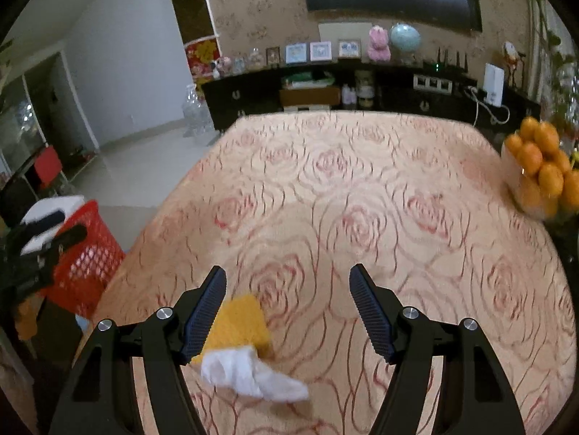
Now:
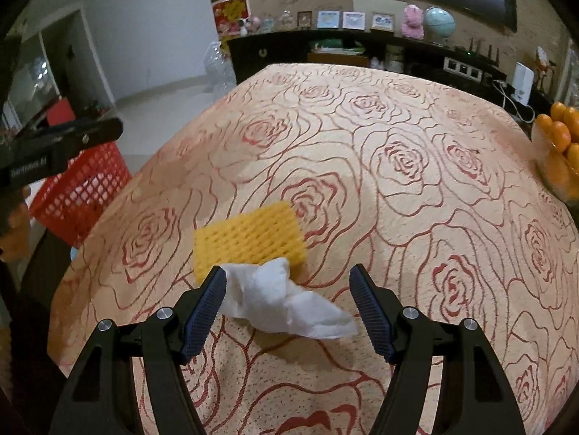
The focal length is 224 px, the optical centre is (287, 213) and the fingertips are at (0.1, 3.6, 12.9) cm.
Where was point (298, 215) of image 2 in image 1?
[263, 301]
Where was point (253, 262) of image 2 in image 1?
[228, 347]
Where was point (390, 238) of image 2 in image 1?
[342, 314]
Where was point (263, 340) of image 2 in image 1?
[244, 400]
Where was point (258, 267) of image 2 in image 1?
[234, 351]
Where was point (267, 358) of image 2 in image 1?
[248, 412]
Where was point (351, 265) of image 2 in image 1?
[308, 341]
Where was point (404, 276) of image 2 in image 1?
[353, 347]
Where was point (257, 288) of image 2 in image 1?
[231, 369]
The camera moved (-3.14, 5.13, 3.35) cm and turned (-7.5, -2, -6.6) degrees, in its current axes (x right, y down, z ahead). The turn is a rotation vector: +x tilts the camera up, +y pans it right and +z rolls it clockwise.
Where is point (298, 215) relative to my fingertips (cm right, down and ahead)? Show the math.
Same point in image 1: (263, 301)
Lens distortion: too large to triangulate
Depth by eye ≈ 17.5 cm
Right of the camera = (x − centre x) × depth ÷ focal length = (298 − 287) × 17.5 ÷ 224 = 0.9 cm
Down from the camera = (y − centre y) × depth ÷ focal length = (215 − 213) × 17.5 ÷ 224 = 0.2 cm
From the fingertips = (right, down, depth) − fingertips = (0.9, 0.2, 17.5) − (0.1, 3.6, 12.9) = (0.8, -3.4, 4.6) cm
Would closing now pinch that exact spot? no
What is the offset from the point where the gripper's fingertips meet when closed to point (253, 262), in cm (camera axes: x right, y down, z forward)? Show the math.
Same point in image 1: (228, 347)
Lens distortion: too large to triangulate
Depth by eye ≈ 13.3 cm
Right of the camera = (x − centre x) × depth ÷ focal length = (253 − 287) × 13.3 ÷ 224 = -2.0 cm
Down from the camera = (y − centre y) × depth ÷ focal length = (262 − 213) × 13.3 ÷ 224 = 2.9 cm
From the fingertips = (right, down, depth) − fingertips = (-2.0, 2.9, 13.3) − (0.1, 3.6, 12.9) = (-2.1, -0.7, 0.4) cm
Would closing now pinch that exact spot? maybe
